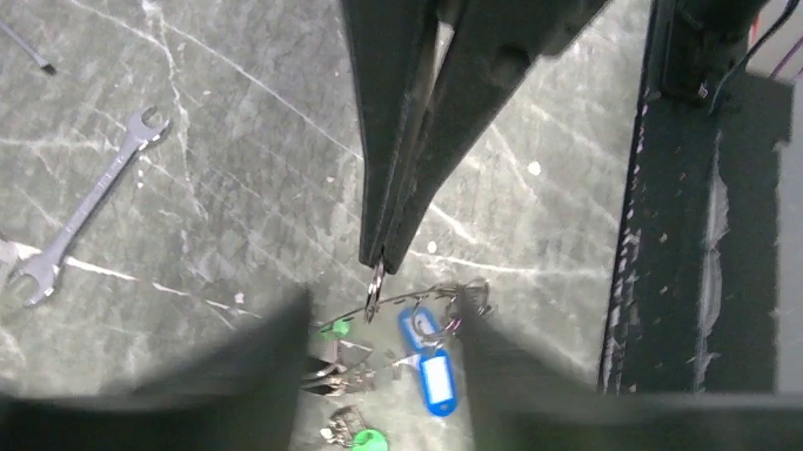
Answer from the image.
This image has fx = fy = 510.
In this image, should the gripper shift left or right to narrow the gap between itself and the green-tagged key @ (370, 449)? Left
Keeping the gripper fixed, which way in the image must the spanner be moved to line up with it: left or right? Right
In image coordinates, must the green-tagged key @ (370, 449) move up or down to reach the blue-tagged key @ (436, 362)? Up
